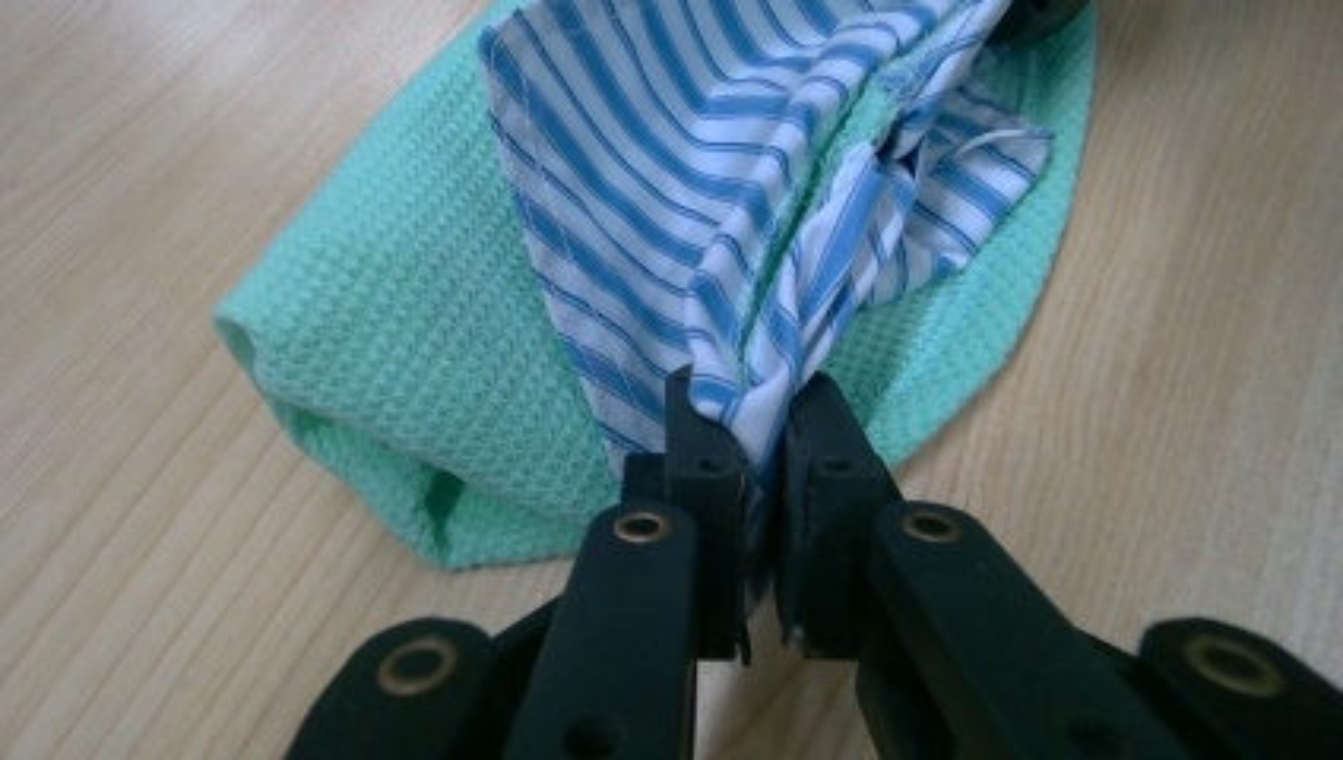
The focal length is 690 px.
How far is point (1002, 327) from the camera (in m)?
0.116
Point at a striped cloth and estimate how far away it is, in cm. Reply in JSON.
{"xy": [771, 163], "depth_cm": 10.2}
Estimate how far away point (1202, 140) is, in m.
0.124
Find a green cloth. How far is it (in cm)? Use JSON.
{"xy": [384, 324], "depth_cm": 10.9}
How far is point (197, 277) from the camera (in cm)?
16.1
